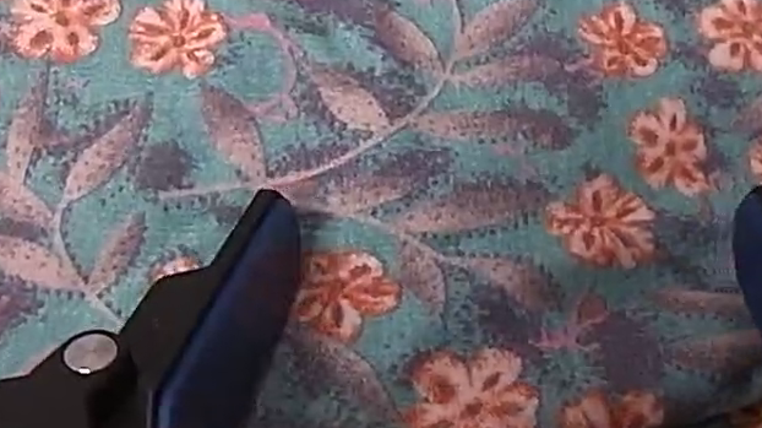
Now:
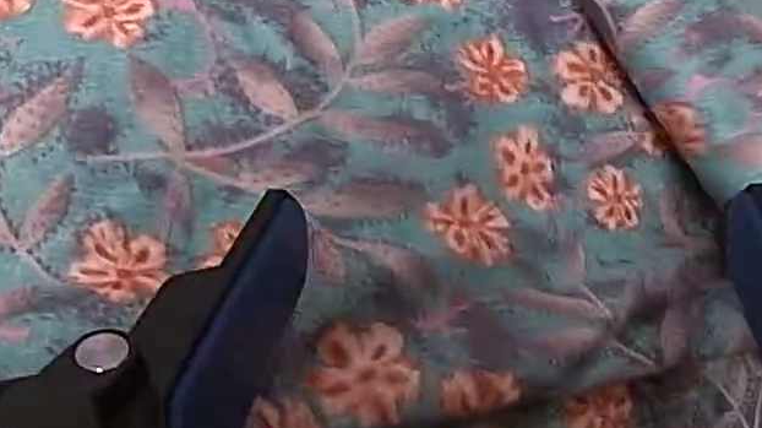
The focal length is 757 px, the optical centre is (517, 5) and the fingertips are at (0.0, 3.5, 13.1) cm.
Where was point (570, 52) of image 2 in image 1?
[714, 6]
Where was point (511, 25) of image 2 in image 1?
out of view
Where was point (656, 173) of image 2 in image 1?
out of view
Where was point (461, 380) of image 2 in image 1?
[588, 406]
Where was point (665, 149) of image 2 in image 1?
out of view
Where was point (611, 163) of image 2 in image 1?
out of view
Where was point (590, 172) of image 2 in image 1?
[751, 141]
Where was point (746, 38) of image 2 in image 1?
out of view
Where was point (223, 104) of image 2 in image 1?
[306, 124]
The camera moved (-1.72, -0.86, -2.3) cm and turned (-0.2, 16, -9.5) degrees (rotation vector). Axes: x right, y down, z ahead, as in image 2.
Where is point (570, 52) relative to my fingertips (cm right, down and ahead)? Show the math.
Match in image 1: (714, 6)
Lens distortion: small
Without the rotation = (714, 6) rotated by (0.2, -16, 9.5) degrees = (497, 18)
Parallax in x = 497 - 570 = -73 px
Pixels from centre = 497 - 517 = -20 px
Depth = (focal length * move right - pixels from centre * move ahead) / parallax = (757 * (-1.72) - (-20) * (-2.3)) / (-73) = (-1302.04 - 46) / (-73) = -1348.04 / (-73) = 18.5 cm
Right of the camera = (x - centre x) * depth / focal length = (570 - 517) * 18.5 / 757 = 1.3 cm
Down from the camera = (y - centre y) * depth / focal length = (52 - 5) * 18.5 / 757 = 1.1 cm
Offset = (right, down, depth) - fingertips = (1.3, 1.1, 18.5) - (0.0, 3.5, 13.1) = (1.3, -2.4, 5.4) cm
Between the fingers? no
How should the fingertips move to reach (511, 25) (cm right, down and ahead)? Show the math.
Match in image 1: out of view, so can't triangulate
Estimated depth ≈ 18.5 cm
Right of the camera = (x - centre x) * depth / focal length = (511 - 517) * 18.5 / 757 = -0.1 cm
Down from the camera = (y - centre y) * depth / focal length = (25 - 5) * 18.5 / 757 = 0.5 cm
Offset = (right, down, depth) - fingertips = (-0.1, 0.5, 18.5) - (0.0, 3.5, 13.1) = (-0.1, -3.0, 5.4) cm
Between the fingers? no
